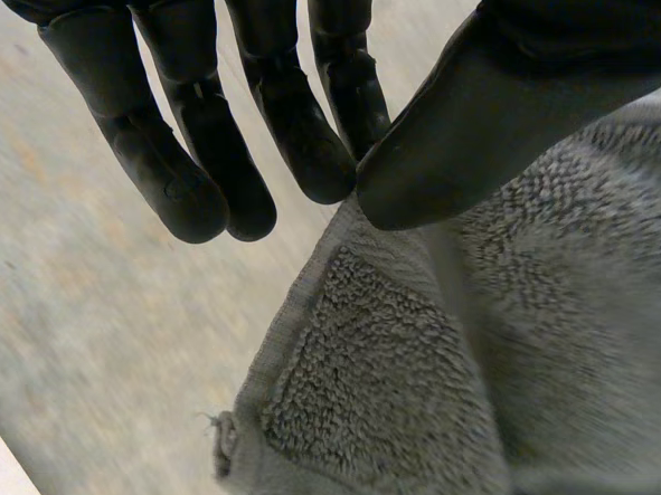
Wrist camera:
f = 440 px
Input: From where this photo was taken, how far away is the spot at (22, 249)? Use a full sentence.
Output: The camera sees the spot at (22, 249) at a depth of 613 millimetres.
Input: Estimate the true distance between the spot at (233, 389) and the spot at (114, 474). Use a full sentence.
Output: The distance from the spot at (233, 389) to the spot at (114, 474) is 199 millimetres.
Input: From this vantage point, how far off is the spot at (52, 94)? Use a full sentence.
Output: The spot at (52, 94) appears at a camera distance of 640 millimetres.
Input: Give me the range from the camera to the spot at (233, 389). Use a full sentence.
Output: The camera's distance to the spot at (233, 389) comes out to 677 millimetres.
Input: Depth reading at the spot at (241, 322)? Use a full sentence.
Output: Judging by eye, the spot at (241, 322) is 689 millimetres from the camera.
